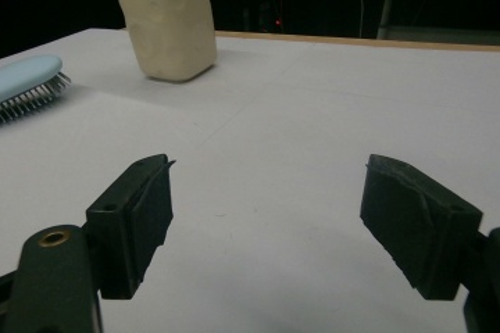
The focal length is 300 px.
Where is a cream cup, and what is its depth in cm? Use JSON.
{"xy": [170, 36], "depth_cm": 31.7}
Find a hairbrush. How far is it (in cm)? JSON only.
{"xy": [9, 86], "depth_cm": 30.7}
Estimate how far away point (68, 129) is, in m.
0.291
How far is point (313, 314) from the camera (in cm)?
13.2
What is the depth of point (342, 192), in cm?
18.9
